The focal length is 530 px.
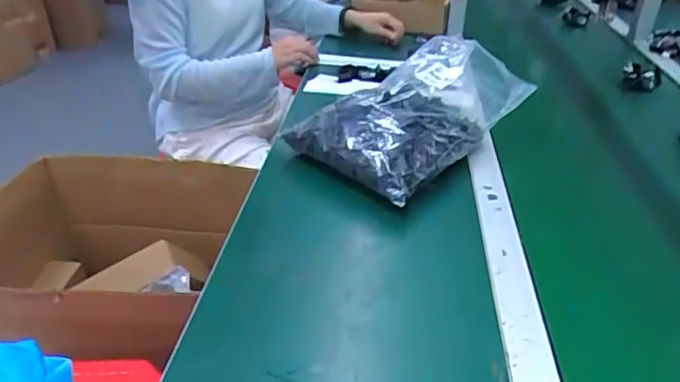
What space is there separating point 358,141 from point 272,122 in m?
0.619

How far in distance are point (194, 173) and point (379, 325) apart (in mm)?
778

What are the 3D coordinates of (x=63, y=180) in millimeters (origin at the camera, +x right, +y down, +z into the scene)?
(-648, -24, 1243)

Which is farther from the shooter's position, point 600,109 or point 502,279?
point 600,109

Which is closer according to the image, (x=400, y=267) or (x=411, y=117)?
(x=400, y=267)

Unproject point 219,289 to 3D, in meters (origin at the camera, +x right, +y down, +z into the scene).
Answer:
(-0.117, 0.096, 0.516)

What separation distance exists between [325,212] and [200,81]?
624 mm

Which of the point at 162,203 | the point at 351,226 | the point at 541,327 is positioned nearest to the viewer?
the point at 541,327

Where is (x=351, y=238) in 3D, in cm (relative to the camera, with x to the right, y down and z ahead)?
(1.4, 5.6, 62.1)

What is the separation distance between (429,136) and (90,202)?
34.93 inches

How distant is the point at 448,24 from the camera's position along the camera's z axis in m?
1.179

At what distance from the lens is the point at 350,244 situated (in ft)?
2.002

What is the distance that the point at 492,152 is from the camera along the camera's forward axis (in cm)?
75.7

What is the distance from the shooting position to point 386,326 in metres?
0.504

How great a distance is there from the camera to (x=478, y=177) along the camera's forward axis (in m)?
0.719

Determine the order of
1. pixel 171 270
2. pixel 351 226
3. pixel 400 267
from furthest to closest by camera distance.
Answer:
pixel 171 270
pixel 351 226
pixel 400 267

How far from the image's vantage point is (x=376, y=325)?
0.505 m

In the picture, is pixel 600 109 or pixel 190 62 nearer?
pixel 190 62

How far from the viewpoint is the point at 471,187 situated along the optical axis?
0.703 metres

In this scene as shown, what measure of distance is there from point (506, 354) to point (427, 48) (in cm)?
54.7

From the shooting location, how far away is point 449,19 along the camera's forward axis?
117.4 centimetres

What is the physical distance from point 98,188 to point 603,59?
4.194 feet

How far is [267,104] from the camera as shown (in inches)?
47.75
